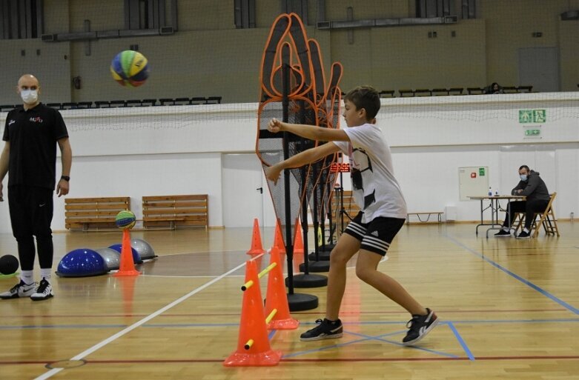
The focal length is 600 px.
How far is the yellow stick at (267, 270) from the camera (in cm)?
409.0
